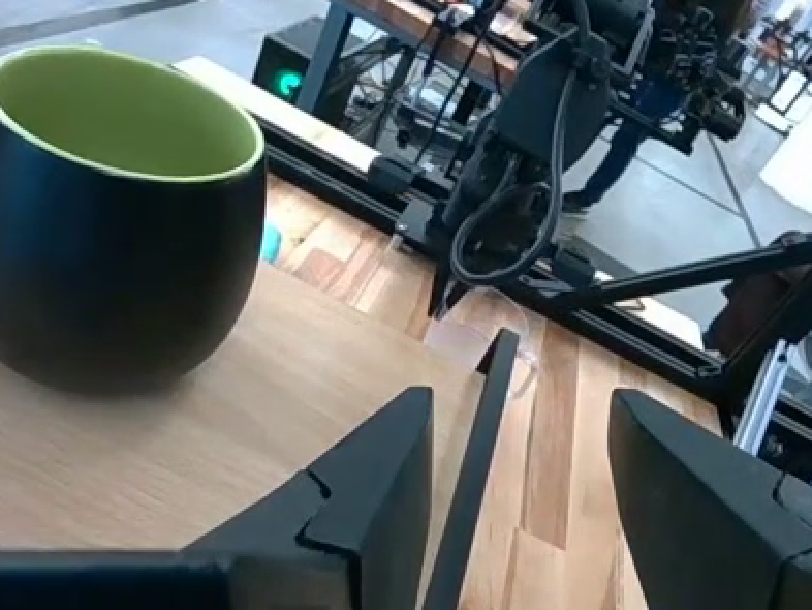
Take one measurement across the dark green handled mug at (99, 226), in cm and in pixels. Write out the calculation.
Physical size ≈ 12.5 cm
Opposite edges: (60, 388), (141, 61)
Size in pixels = √((141 − 60)² + (388 − 61)²) = 337 px
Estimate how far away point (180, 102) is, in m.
0.256
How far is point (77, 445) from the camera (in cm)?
23.9
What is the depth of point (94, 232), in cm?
20.2
